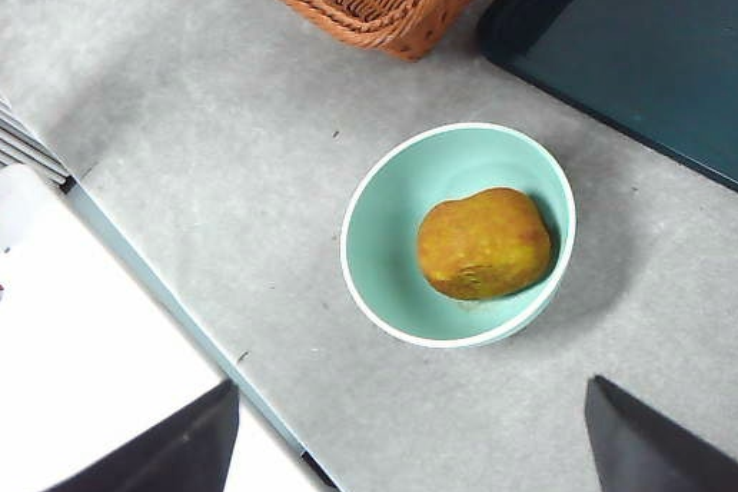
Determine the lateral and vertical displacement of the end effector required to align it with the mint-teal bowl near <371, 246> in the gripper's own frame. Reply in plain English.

It's 2.2 centimeters left and 5.3 centimeters down.

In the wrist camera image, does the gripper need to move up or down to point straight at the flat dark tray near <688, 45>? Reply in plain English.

Up in the wrist-cam view.

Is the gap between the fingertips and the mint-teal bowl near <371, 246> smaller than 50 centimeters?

yep

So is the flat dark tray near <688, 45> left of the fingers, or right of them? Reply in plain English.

Right, I think.

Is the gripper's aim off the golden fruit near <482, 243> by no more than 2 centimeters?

nope

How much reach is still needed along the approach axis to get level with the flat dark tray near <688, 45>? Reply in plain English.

That'd be 28.3 centimeters.

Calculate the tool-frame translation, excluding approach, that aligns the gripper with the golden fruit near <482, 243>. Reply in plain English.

Move 3.4 centimeters right and 4.1 centimeters down.

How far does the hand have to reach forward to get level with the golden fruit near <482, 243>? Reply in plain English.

Looks like 18.9 centimeters.

